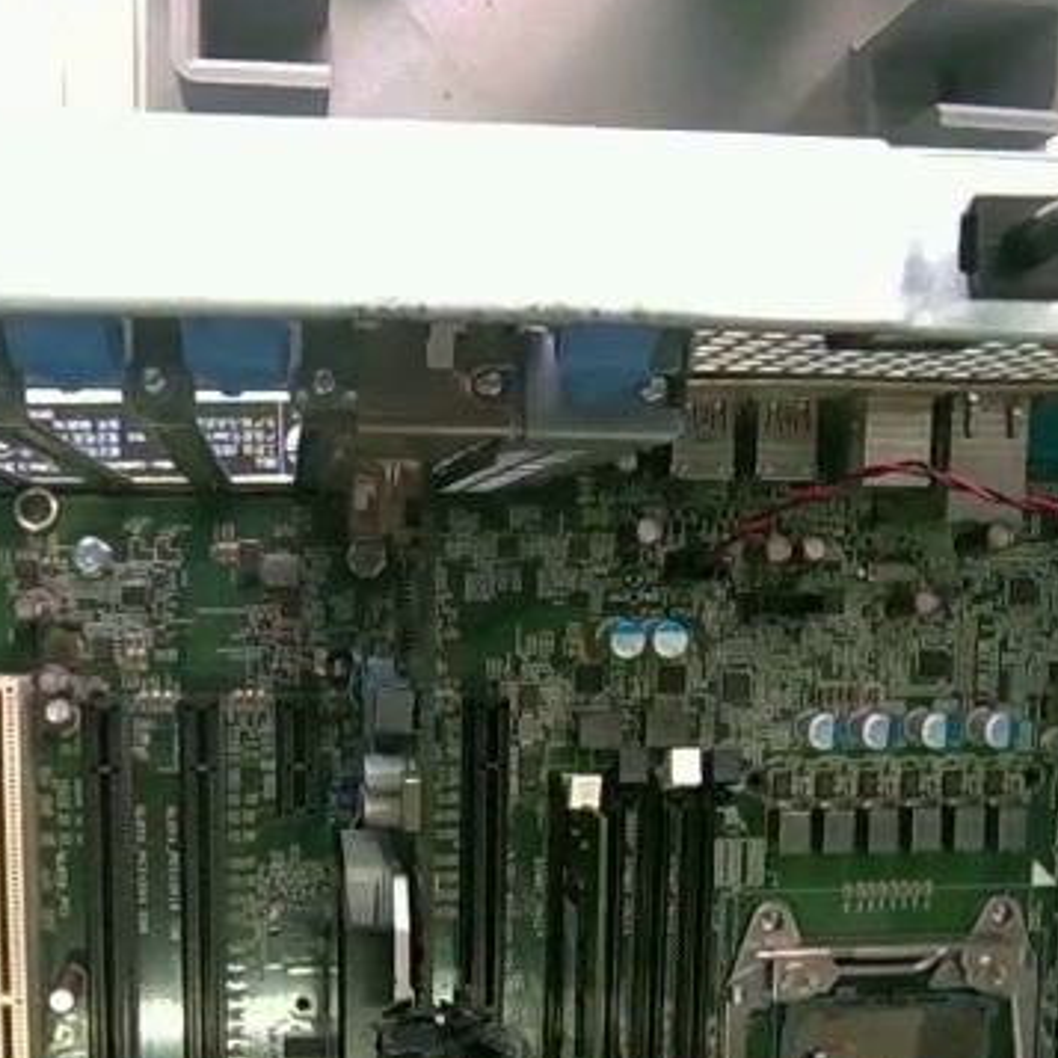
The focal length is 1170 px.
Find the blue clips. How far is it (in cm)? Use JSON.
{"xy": [102, 354], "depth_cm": 13.1}
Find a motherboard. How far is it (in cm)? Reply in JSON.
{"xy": [321, 766], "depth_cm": 25.4}
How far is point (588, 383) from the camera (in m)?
0.138
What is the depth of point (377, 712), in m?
0.192
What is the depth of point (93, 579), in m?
0.247
